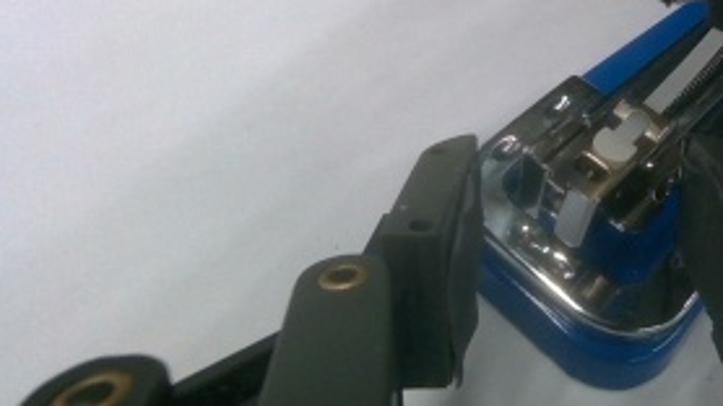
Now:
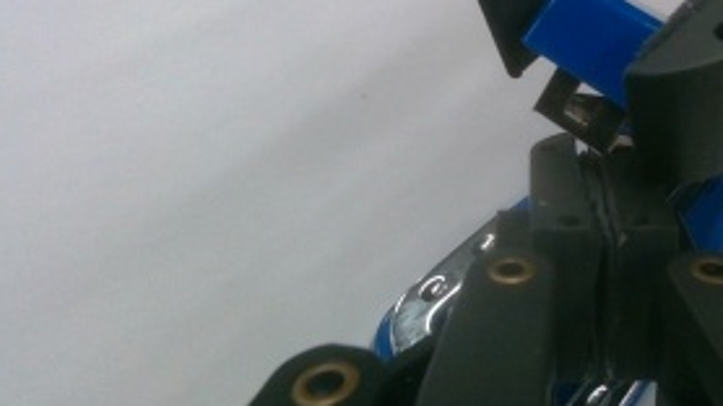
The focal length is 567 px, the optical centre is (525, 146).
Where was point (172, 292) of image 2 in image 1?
[245, 156]
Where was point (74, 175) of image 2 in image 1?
[146, 50]
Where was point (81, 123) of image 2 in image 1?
[150, 3]
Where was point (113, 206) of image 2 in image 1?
[184, 78]
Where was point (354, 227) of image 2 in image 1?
[422, 96]
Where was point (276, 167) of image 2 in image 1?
[340, 40]
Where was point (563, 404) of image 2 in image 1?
[650, 258]
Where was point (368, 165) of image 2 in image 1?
[432, 37]
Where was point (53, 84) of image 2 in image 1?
out of view
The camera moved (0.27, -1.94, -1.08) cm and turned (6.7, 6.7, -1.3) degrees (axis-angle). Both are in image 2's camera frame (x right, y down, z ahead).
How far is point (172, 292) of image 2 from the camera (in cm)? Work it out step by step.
In image 1: (245, 156)
Lens distortion: small
Without the rotation = (245, 156) rotated by (-6.7, -6.7, 1.3) degrees = (153, 218)
Disparity in y = 218 - 292 = -74 px
Pixels from centre = 218 - 146 = 72 px
Depth = (focal length * move down - pixels from centre * move ahead) / disparity = (567 * (-1.94) - 72 * (-1.08)) / (-74) = (-1099.98 - (-77.76)) / (-74) = -1022.22 / (-74) = 13.8 cm
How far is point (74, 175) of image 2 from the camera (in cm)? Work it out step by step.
In image 1: (146, 50)
Lens distortion: small
Without the rotation = (146, 50) rotated by (-6.7, -6.7, 1.3) degrees = (50, 102)
Disparity in y = 102 - 175 = -73 px
Pixels from centre = 102 - 146 = -44 px
Depth = (focal length * move down - pixels from centre * move ahead) / disparity = (567 * (-1.94) - (-44) * (-1.08)) / (-73) = (-1099.98 - 47.52) / (-73) = -1147.5 / (-73) = 15.7 cm
